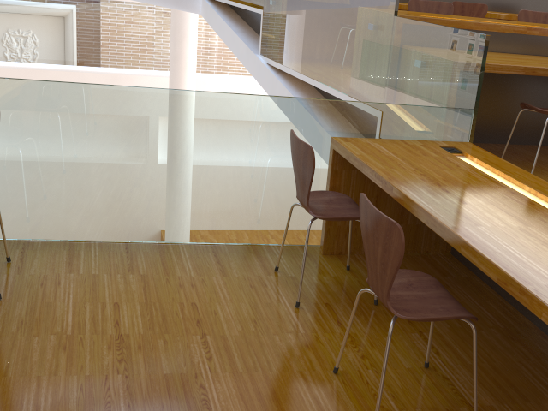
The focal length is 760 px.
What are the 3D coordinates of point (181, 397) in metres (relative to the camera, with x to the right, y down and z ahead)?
(-0.30, 0.63, 2.50)

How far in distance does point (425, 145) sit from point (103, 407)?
2.07 m

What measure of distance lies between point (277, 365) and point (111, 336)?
0.64 meters

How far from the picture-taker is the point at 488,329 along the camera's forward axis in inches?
124

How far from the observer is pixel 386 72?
4874 millimetres

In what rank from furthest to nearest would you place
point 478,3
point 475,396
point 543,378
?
point 478,3
point 543,378
point 475,396

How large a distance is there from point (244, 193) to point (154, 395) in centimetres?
153

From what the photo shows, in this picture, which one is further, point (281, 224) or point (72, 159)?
point (281, 224)

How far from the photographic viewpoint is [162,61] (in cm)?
1449

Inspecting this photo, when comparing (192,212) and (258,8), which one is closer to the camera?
(192,212)

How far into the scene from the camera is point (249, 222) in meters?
3.90

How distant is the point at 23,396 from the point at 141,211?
1.47 meters

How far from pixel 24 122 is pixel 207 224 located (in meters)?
0.97

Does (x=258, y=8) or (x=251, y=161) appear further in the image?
(x=258, y=8)

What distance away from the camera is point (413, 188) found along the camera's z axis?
9.58 feet

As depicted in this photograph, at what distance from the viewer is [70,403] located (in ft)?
7.96

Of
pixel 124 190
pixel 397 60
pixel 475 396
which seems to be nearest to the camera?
pixel 475 396

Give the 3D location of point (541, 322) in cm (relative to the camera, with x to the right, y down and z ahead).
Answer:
(115, 50, 318)

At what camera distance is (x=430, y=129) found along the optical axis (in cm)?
388

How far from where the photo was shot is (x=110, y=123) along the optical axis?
144 inches

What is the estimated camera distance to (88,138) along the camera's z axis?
12.0 feet

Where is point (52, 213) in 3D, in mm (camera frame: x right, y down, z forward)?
(-1057, 42, 3744)

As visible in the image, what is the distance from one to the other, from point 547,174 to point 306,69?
2512mm
